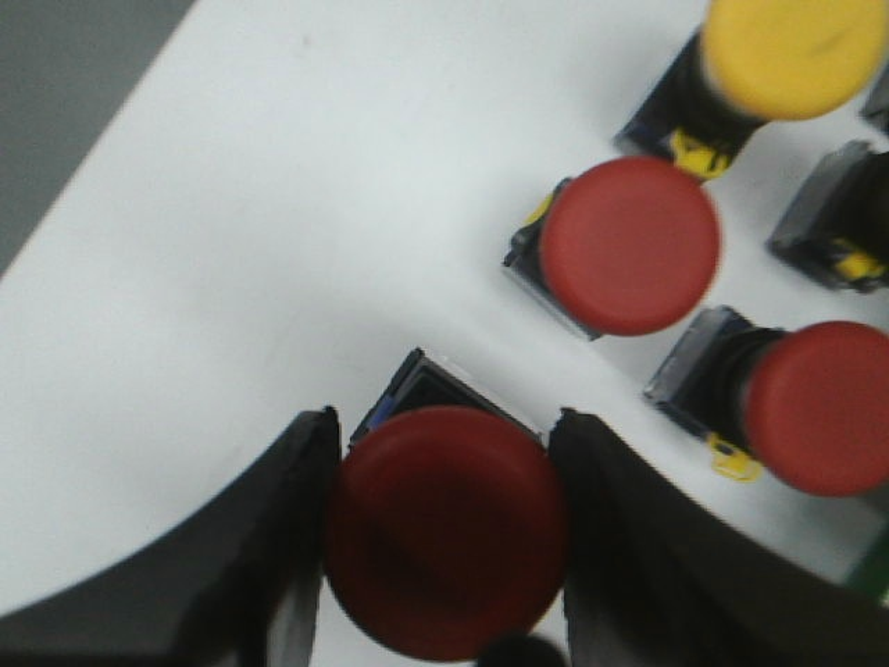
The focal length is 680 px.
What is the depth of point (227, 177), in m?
0.218
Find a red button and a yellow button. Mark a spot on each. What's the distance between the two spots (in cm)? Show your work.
Red button: pixel (631, 229), depth: about 14.4 cm
Yellow button: pixel (785, 59), depth: about 14.4 cm
Offset in the image plane: about 4.8 cm
Depth offset = 14.4 - 14.4 = 0.0 cm
Straight-line distance = sqrt(offset in the image plane^2 + depth offset^2) = sqrt(4.8^2 + 0.0^2) = 4.8 cm
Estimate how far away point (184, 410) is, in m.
0.218
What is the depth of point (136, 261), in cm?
21.7
